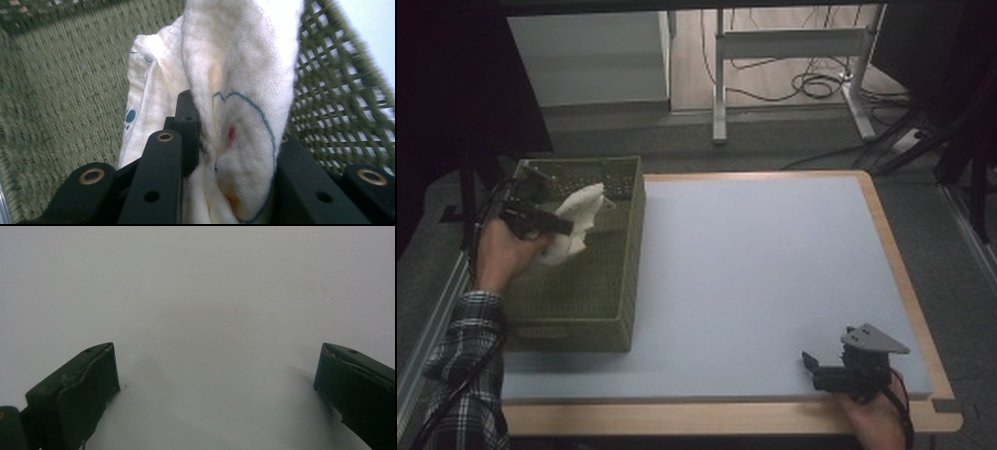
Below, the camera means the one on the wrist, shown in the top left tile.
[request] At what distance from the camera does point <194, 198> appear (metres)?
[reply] Approx. 0.082 m
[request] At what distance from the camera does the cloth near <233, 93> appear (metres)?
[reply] Approx. 0.073 m
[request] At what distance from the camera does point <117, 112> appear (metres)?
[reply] Approx. 0.223 m
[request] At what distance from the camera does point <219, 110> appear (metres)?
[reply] Approx. 0.089 m
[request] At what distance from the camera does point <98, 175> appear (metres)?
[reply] Approx. 0.062 m
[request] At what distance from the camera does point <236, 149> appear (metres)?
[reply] Approx. 0.071 m
